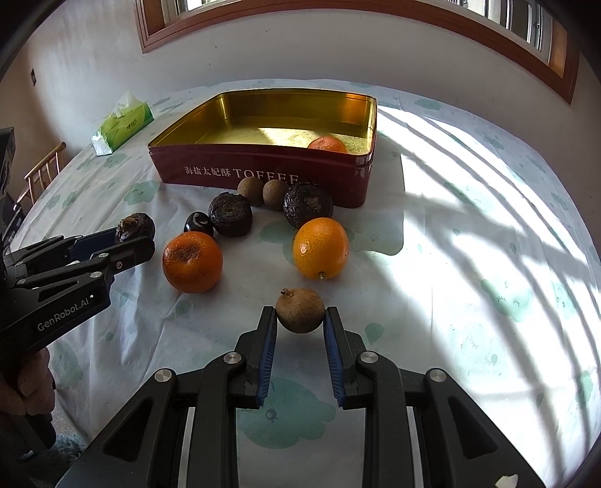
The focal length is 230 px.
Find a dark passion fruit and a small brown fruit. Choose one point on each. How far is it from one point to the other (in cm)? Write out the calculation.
Dark passion fruit: at (230, 214), depth ≈ 16.4 cm
Small brown fruit: at (299, 307), depth ≈ 10.8 cm
Gap in the image plane ≈ 7.5 cm
Depth gap = 16.4 - 10.8 = 5.6 cm
Straight-line distance = √(gap in the image plane² + depth gap²) = √(7.5² + 5.6²) = 9.4 cm
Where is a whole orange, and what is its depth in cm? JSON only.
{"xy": [192, 258], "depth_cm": 13.0}
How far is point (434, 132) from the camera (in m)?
0.285
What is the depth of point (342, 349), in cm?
8.0
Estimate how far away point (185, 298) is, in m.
0.146
